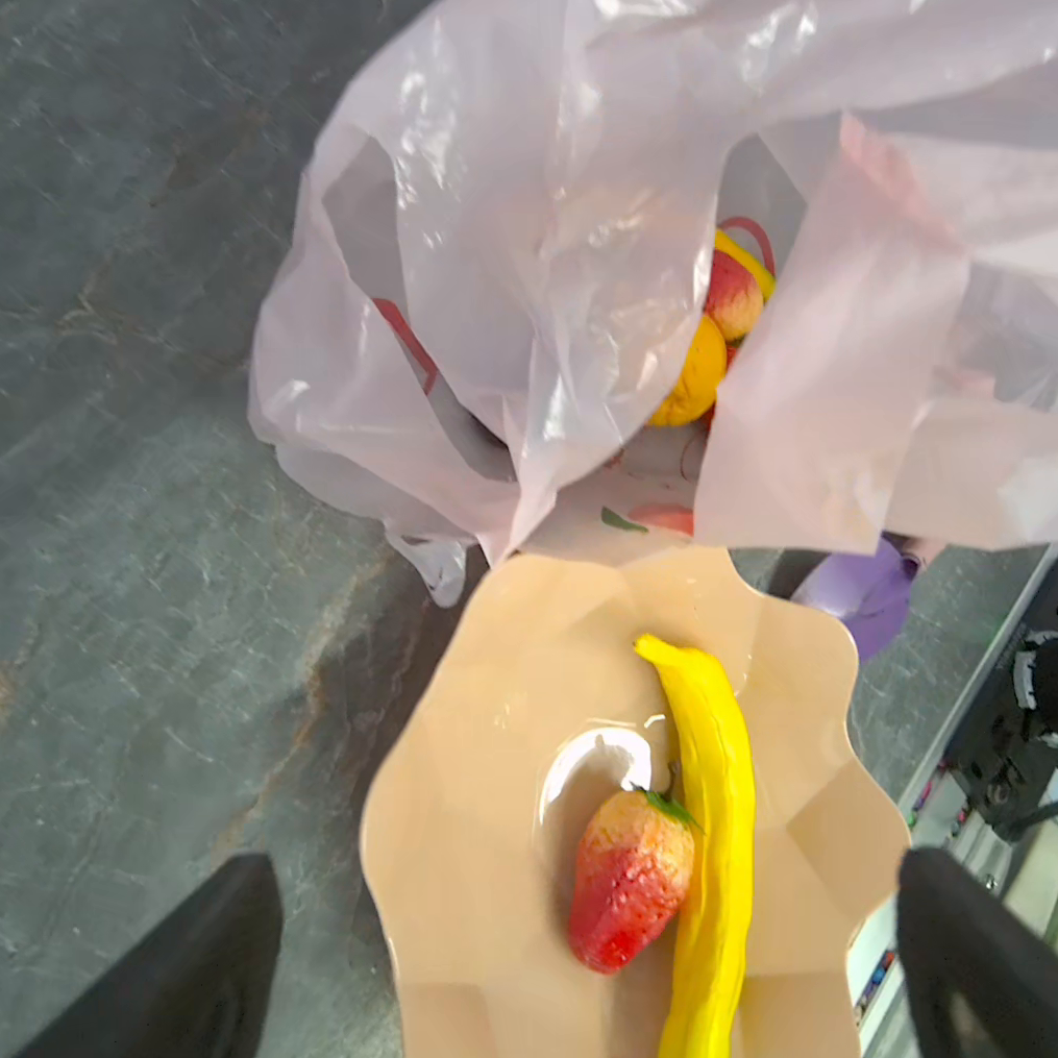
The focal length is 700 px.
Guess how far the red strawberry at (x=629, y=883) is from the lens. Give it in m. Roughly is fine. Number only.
0.29
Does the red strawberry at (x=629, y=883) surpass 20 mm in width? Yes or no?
Yes.
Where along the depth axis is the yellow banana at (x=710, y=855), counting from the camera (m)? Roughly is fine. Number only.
0.30
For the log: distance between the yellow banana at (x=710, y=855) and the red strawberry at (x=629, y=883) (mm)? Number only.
38
